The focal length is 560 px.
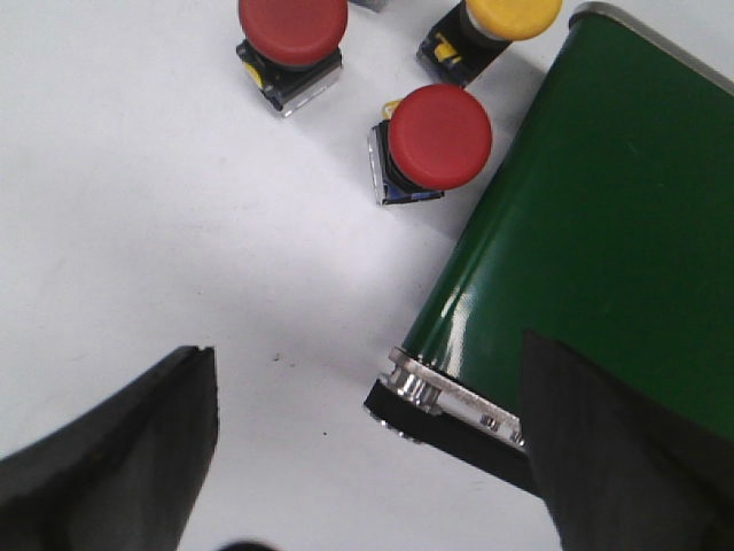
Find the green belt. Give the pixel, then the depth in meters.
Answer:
(608, 218), 0.217 meters

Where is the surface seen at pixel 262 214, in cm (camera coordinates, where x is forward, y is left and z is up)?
(26.8, 5.0, 1.7)

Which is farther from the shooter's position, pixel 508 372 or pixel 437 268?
pixel 437 268

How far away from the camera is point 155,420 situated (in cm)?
8.7

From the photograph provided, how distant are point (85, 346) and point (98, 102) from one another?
110mm

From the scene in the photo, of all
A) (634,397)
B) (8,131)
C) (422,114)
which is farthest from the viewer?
(8,131)

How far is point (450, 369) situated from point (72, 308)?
6.74 inches

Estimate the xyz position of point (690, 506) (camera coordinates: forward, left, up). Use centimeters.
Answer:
(6.6, -3.8, -3.0)

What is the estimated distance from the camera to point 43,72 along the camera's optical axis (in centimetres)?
25.5

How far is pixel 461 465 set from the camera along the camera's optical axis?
0.280 m

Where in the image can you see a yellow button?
(508, 15)

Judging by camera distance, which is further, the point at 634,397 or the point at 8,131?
the point at 8,131

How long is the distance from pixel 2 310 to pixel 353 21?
209 mm

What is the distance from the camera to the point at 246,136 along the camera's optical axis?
26.8cm

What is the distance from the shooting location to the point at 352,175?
274 millimetres

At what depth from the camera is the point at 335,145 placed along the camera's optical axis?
27.4cm

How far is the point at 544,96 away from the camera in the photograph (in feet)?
0.724

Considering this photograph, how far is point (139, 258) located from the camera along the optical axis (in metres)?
0.260

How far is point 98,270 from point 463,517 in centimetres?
21.1
